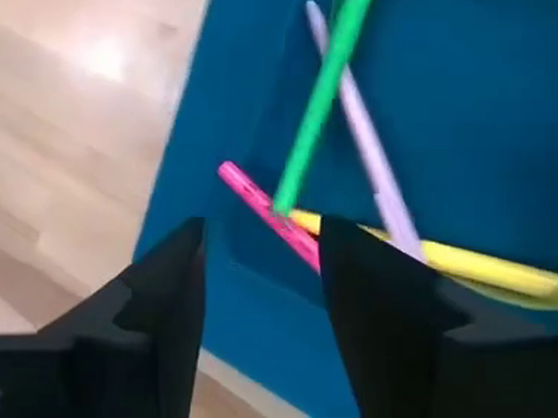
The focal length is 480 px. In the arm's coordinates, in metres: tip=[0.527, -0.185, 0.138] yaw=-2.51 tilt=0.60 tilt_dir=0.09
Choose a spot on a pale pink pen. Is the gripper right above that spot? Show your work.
Pale pink pen: at (393, 210)
Spot straight below the gripper: (385, 181)
Gap right in the picture ≈ 0.004 m
Gap up in the picture ≈ -0.013 m
Picture right, in the arm's axes = (cos(yaw), sin(yaw)) = (cos(-2.51), sin(-2.51)) = (-0.807, -0.590)
Picture up, in the arm's axes = (-sin(yaw), cos(yaw)) = (0.590, -0.807)
Move = gap right × picture right + gap up × picture up = 0.004 × (-0.807, -0.590) + (-0.013) × (0.590, -0.807) = (-0.011, 0.008) m
New position = tip + move = (0.527, -0.185) + (-0.011, 0.008) = (0.516, -0.177) m
Length of the move = √((-0.011)² + 0.008²) = 0.014 m
Lined up (within 0.02 m)? 0.014 < 0.02, so yes
